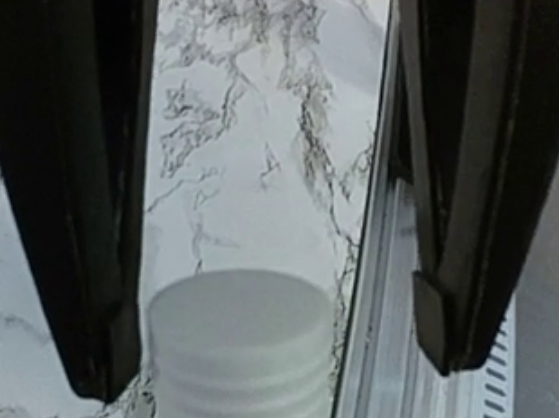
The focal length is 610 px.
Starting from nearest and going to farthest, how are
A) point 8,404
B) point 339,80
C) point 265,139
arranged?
point 8,404 → point 265,139 → point 339,80

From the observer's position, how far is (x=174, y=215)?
31.0 centimetres

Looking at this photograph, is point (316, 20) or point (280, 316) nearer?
point (280, 316)

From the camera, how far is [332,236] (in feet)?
1.149

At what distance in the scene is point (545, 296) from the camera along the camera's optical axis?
0.421m

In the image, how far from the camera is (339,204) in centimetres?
36.6

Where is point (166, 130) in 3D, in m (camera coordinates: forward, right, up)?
(0.337, -0.063, 0.044)

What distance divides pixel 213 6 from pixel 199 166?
0.145 meters

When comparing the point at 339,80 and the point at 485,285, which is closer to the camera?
the point at 485,285

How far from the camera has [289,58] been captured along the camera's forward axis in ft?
1.373

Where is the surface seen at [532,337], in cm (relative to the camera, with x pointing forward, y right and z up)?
(39.1, 17.6, -8.5)

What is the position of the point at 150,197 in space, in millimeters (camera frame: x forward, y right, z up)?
(309, -66, 6)

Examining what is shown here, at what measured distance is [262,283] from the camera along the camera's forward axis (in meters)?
0.066

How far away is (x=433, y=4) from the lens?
0.293 ft

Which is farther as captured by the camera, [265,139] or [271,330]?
[265,139]

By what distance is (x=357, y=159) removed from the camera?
0.394 meters

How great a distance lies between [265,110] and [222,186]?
7.1cm

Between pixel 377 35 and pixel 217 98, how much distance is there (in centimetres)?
18.6

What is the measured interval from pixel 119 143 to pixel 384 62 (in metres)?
0.416

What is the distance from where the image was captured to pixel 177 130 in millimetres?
339

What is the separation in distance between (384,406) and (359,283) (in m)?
0.071

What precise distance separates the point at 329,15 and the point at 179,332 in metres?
0.449

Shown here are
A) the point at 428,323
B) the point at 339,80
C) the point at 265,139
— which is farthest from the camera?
the point at 339,80
